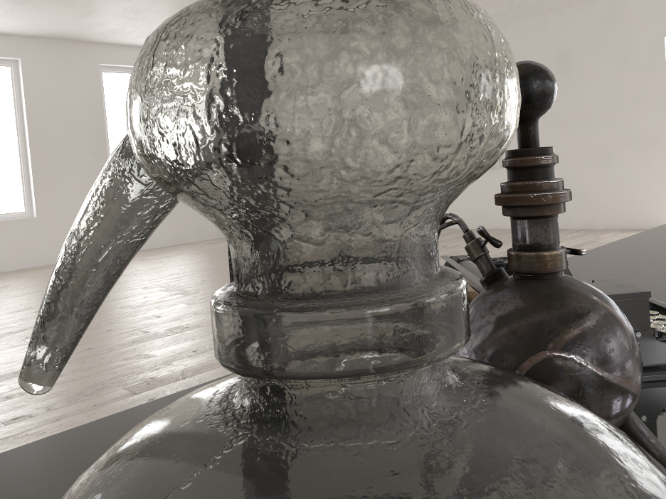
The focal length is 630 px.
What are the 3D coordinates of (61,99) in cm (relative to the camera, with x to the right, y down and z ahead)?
(-466, -258, 1062)

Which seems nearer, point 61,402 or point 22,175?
point 61,402

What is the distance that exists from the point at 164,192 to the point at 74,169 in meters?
11.6

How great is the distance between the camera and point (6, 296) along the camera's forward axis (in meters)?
7.51

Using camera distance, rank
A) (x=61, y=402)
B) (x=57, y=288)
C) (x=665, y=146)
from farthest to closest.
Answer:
(x=665, y=146)
(x=61, y=402)
(x=57, y=288)

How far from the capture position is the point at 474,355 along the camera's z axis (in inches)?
15.9

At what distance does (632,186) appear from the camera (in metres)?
8.83

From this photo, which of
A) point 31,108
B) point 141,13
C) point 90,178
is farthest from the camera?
point 90,178

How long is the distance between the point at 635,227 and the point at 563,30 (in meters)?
3.06

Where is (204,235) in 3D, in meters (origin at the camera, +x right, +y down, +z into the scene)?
(-2.60, -0.29, 12.76)

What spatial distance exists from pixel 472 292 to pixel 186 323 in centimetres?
455

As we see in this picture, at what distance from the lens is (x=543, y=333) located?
0.38 meters

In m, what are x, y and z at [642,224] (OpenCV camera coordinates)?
(4.33, -0.36, 8.82)

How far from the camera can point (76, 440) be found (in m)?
0.66

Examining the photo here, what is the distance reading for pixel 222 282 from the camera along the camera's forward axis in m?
7.23

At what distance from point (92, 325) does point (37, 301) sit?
6.30 feet

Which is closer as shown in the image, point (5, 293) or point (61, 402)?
point (61, 402)

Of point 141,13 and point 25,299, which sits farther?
point 141,13

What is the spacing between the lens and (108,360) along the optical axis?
170 inches

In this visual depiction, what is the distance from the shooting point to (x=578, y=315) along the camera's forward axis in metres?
0.38

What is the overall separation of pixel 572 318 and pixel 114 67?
12.3 m

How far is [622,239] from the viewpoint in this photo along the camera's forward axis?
174 cm

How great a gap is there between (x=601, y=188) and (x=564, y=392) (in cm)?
959
